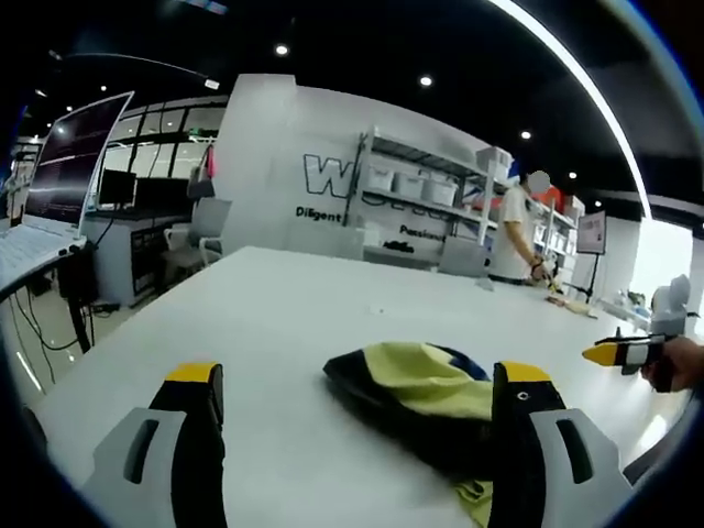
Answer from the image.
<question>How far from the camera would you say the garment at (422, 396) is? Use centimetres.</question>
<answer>About 22.5 centimetres</answer>
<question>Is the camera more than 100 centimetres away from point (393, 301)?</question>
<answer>No</answer>
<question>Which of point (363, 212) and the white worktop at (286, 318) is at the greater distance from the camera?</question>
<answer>Point (363, 212)</answer>
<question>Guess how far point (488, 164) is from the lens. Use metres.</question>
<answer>About 2.284 metres</answer>
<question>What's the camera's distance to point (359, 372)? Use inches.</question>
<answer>About 10.0 inches</answer>
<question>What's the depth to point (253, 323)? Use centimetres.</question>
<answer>About 36.6 centimetres</answer>
